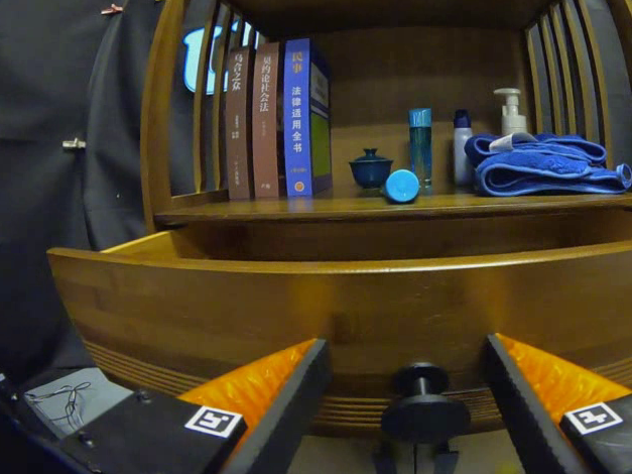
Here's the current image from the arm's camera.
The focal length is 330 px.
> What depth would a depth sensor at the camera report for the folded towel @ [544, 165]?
approx. 10.5 inches
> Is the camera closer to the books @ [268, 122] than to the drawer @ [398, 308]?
no
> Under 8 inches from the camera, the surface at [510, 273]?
yes
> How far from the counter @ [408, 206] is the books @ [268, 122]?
approx. 12.0 inches
